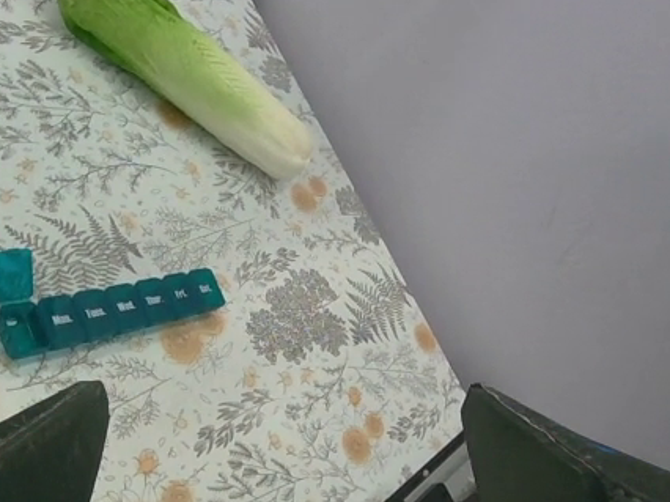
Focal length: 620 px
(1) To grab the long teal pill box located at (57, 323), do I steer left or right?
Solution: Left.
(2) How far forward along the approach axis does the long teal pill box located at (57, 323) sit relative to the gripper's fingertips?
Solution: Around 8.4 inches.
